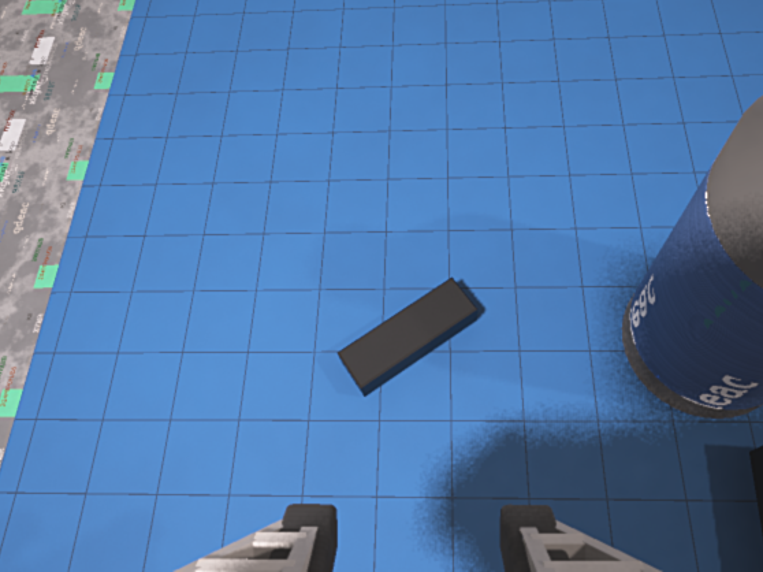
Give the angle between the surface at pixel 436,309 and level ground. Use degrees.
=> 0°
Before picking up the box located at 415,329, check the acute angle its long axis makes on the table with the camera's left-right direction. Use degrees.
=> 33°
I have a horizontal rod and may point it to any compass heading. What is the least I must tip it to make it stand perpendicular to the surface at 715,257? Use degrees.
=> 0°
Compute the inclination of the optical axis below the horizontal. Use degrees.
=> 65°
